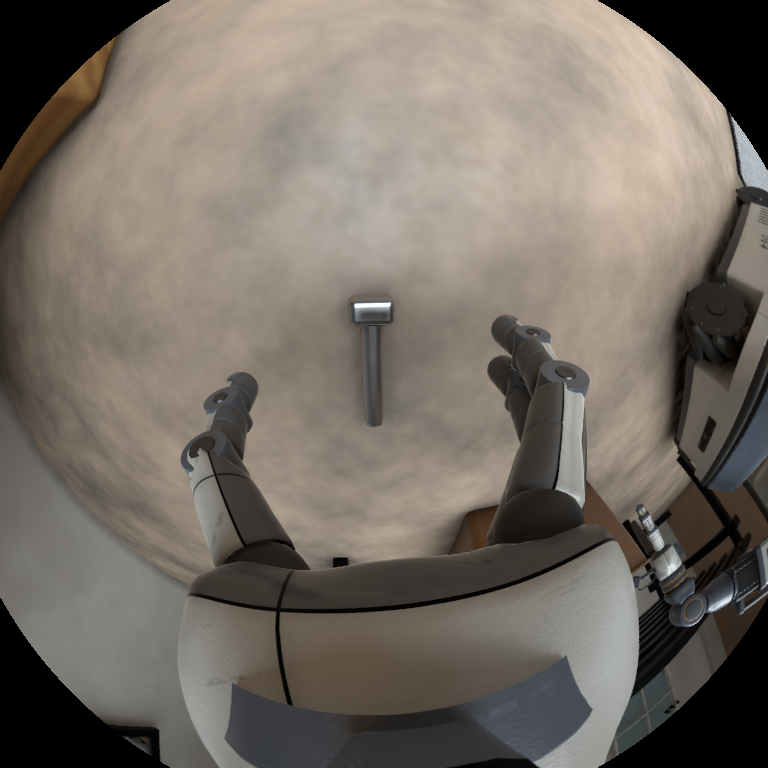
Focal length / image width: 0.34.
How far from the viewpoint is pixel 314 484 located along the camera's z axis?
0.306 meters

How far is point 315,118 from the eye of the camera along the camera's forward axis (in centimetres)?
11.4

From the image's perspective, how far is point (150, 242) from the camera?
0.140 metres

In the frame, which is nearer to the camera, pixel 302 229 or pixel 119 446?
pixel 302 229

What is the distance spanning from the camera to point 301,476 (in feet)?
0.973

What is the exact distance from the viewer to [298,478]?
0.298m

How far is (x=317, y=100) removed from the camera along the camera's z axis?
0.345ft

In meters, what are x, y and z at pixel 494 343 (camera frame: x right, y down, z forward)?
(0.100, -0.037, 0.223)

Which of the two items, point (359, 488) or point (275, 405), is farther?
point (359, 488)

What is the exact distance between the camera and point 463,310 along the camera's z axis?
20.5 centimetres

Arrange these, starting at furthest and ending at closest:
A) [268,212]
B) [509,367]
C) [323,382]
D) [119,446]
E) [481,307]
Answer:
[119,446] > [323,382] > [481,307] > [268,212] > [509,367]

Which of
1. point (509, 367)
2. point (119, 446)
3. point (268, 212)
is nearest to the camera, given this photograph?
point (509, 367)

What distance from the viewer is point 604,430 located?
0.318m

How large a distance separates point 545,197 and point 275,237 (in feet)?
0.717

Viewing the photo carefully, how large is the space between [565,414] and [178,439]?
1.199 feet

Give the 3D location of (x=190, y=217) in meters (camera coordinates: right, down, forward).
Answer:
(-0.152, -0.131, 0.139)

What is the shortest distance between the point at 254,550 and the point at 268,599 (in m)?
0.022

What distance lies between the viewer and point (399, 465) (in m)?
0.297

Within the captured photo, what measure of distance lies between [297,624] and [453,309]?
0.214 m

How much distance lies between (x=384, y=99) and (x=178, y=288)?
22.1 centimetres

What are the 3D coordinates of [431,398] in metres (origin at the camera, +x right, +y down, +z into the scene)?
(0.045, 0.014, 0.249)

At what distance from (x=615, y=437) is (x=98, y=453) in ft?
3.052

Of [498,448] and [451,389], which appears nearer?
[451,389]
